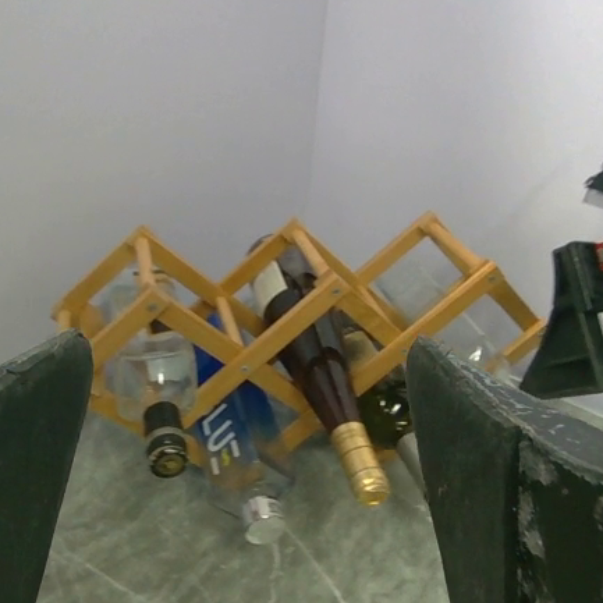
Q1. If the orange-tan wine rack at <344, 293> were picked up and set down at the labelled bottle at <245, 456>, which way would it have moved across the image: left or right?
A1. left

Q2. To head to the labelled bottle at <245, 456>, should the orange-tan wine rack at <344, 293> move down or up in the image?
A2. down

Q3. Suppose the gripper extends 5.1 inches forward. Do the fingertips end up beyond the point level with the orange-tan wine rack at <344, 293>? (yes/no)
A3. no

